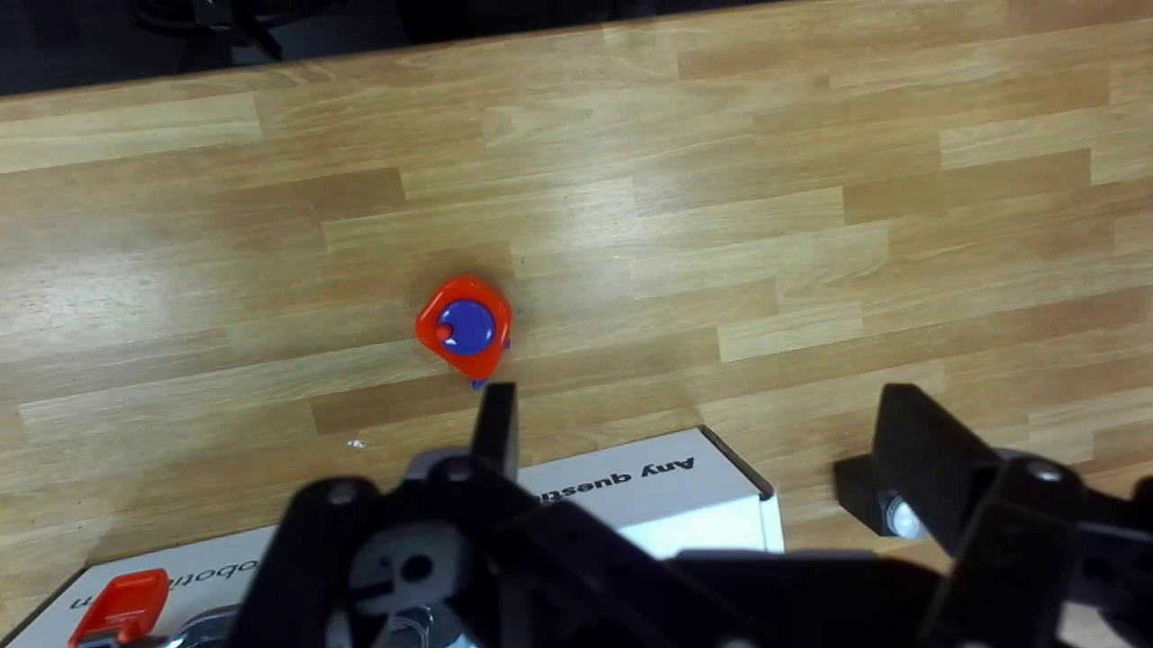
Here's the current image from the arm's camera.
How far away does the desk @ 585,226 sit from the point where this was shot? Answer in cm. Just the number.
42.9
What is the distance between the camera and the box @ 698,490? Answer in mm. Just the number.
373
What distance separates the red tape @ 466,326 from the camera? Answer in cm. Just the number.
39.7
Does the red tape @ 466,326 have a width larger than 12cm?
No
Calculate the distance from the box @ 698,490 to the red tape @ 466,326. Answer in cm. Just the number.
16.6
